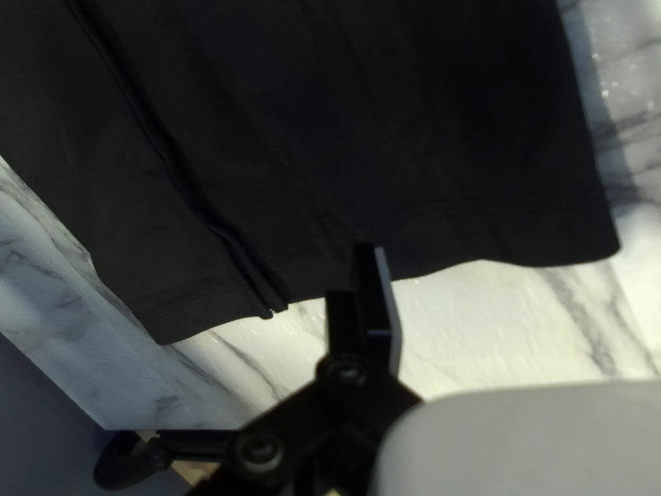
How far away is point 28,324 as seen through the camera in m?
0.417

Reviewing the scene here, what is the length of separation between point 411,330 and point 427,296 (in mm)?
25

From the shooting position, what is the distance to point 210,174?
223mm

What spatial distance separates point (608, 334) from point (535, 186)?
0.243 ft

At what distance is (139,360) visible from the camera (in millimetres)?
382

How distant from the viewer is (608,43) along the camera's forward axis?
0.149m

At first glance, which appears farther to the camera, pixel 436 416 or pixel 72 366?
pixel 72 366

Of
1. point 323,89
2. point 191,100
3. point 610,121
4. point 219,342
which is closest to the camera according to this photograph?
point 610,121

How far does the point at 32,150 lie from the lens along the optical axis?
0.254 metres

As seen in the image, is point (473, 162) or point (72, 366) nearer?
point (473, 162)

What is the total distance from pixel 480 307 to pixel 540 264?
0.040 m

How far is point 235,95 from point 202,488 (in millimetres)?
143

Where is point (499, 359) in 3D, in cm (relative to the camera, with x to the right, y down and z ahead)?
(7.3, 4.8, 23.9)

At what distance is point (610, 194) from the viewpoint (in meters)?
0.174

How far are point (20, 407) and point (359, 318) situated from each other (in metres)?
0.467

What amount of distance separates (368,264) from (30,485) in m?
0.473

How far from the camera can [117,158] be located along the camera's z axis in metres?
0.234

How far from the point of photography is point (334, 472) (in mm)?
100

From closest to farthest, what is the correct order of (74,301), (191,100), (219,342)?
(191,100)
(219,342)
(74,301)

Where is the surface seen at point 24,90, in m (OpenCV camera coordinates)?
(-0.132, -0.068, 0.232)

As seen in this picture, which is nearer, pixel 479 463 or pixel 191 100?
pixel 479 463

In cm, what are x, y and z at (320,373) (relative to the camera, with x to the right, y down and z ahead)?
(-0.2, 2.3, 10.1)

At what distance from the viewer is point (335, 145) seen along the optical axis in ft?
0.630
